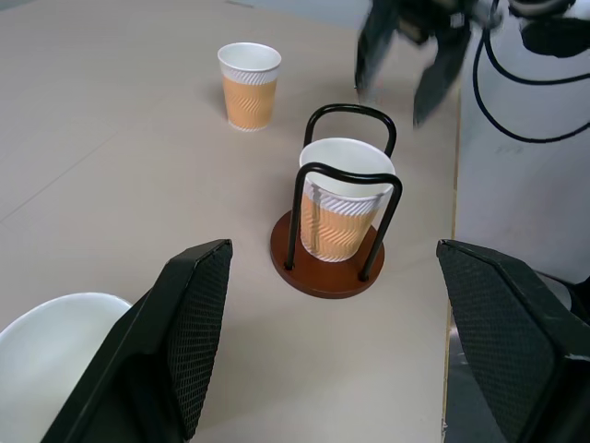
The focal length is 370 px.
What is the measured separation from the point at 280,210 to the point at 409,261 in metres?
0.124

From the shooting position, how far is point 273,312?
0.272 metres

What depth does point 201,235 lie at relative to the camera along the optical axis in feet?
1.028

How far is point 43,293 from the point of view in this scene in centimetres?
26.5

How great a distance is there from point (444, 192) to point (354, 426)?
0.842ft

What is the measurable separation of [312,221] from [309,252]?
0.042m

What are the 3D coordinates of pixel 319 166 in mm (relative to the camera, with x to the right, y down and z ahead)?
(15, -35, 222)

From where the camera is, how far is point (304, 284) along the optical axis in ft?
0.923

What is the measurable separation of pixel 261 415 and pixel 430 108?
22.8 cm

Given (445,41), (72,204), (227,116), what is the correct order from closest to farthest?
(445,41)
(72,204)
(227,116)

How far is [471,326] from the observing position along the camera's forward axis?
0.086 meters

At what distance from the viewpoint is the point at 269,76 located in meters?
0.378

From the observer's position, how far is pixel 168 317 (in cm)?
6.4

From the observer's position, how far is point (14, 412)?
16.4cm

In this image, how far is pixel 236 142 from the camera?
40.8cm

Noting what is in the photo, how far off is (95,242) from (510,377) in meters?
0.310

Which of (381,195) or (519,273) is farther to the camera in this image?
(381,195)

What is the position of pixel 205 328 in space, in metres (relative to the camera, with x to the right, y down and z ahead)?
(-0.020, 0.023, 0.079)

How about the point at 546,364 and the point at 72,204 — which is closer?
the point at 546,364

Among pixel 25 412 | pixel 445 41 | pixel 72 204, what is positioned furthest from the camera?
pixel 72 204

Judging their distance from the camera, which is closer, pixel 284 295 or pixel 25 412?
pixel 25 412

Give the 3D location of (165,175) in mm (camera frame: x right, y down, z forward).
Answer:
(-128, -47, 360)

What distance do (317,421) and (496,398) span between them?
17.5cm
